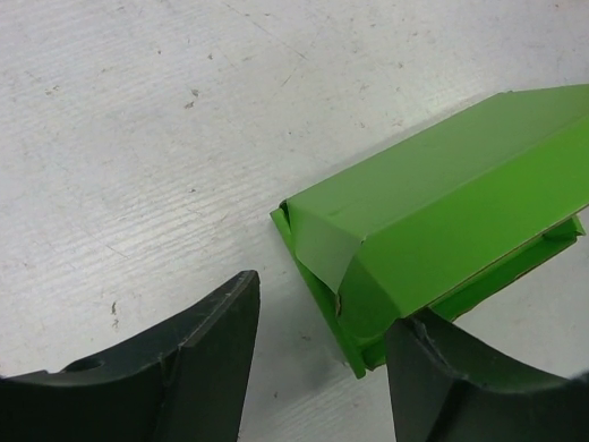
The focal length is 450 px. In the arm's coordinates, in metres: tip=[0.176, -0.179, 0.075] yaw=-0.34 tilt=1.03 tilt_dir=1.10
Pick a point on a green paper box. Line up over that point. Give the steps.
Green paper box: at (445, 217)
Spot straight below the gripper: (319, 285)
Error right in the picture ≈ 0.024 m
Error up in the picture ≈ 0.017 m
Picture right, in the arm's axes = (cos(yaw), sin(yaw)) = (cos(-0.34), sin(-0.34)) = (0.943, -0.333)
Picture up, in the arm's axes = (-sin(yaw), cos(yaw)) = (0.333, 0.943)
Move = error right × picture right + error up × picture up = 0.024 × (0.943, -0.333) + 0.017 × (0.333, 0.943) = (0.028, 0.008) m
Goal = tip + move = (0.176, -0.179) + (0.028, 0.008) = (0.204, -0.171) m
Distance to move = √(0.028² + 0.008²) = 0.029 m
Lined up before the move (within 0.02 m)? 0.029 ≥ 0.02, so no
